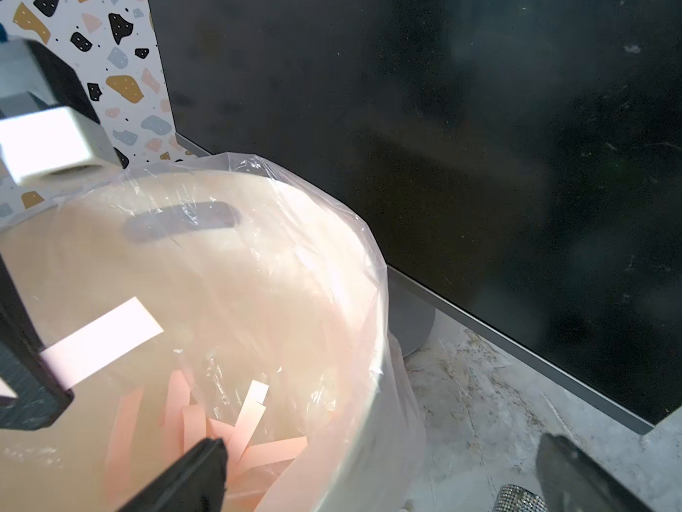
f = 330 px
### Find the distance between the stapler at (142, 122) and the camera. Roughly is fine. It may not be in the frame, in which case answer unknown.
unknown

